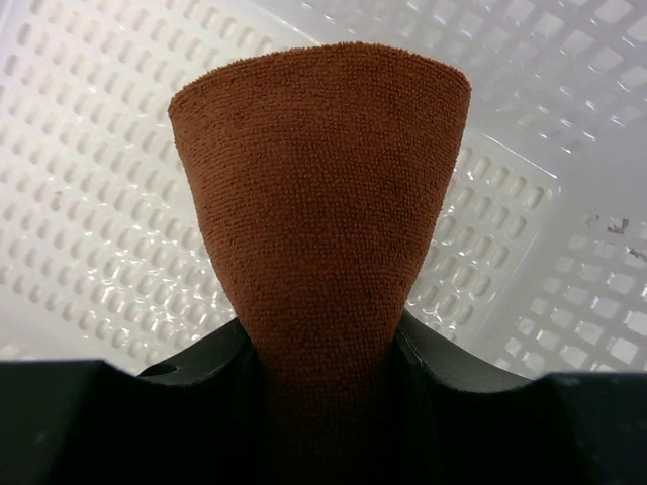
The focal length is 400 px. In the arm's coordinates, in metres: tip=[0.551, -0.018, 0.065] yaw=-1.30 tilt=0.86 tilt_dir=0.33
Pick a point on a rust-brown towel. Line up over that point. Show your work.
Rust-brown towel: pixel (317, 152)
Going straight down, the gripper lands at: (327, 296)
Error right in the image: about 0.003 m
Error up in the image: about 0.041 m
Image right, in the arm's axes = (cos(yaw), sin(yaw)) = (cos(-1.30), sin(-1.30)) = (0.267, -0.964)
Image up, in the arm's axes = (-sin(yaw), cos(yaw)) = (0.964, 0.267)
Move = error right * image right + error up * image up = 0.003 * (0.267, -0.964) + 0.041 * (0.964, 0.267) = (0.040, 0.008) m
Target = tip + move = (0.551, -0.018) + (0.040, 0.008) = (0.591, -0.010) m
Length of the move = sqrt(0.040^2 + 0.008^2) = 0.041 m
Lined up already (within 0.02 m)? 0.041 >= 0.02, so no
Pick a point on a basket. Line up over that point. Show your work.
Basket: pixel (533, 280)
Going straight down, the gripper lands at: (327, 296)
Error right in the image: about 0.094 m
Error up in the image: about 0.002 m
Image right, in the arm's axes = (cos(yaw), sin(yaw)) = (cos(-1.30), sin(-1.30)) = (0.267, -0.964)
Image up, in the arm's axes = (-sin(yaw), cos(yaw)) = (0.964, 0.267)
Move = error right * image right + error up * image up = 0.094 * (0.267, -0.964) + 0.002 * (0.964, 0.267) = (0.027, -0.090) m
Target = tip + move = (0.551, -0.018) + (0.027, -0.090) = (0.578, -0.108) m
Length of the move = sqrt(0.027^2 + (-0.090)^2) = 0.094 m
Lined up already (within 0.02 m)? 0.094 >= 0.02, so no
